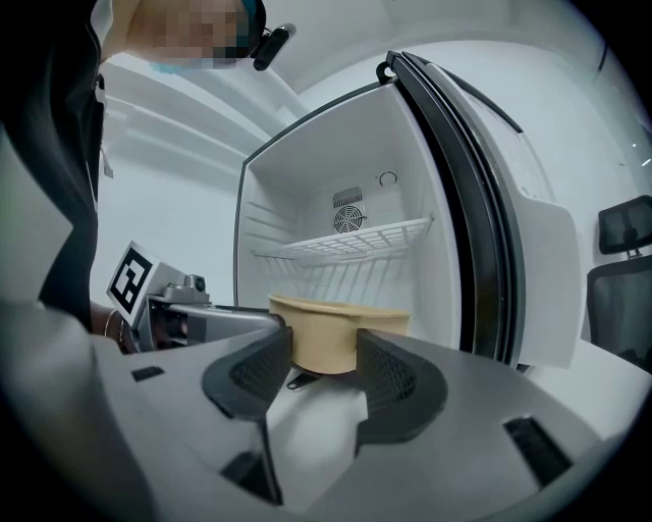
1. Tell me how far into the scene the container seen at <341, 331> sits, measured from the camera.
10.8 cm
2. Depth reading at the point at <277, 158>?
33.4 cm
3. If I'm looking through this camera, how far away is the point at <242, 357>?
6.3 cm
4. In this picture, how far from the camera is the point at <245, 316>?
10.0 cm
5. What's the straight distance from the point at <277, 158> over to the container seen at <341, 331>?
39.7 cm
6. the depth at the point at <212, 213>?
76.4 cm
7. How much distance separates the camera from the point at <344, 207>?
42.3 cm
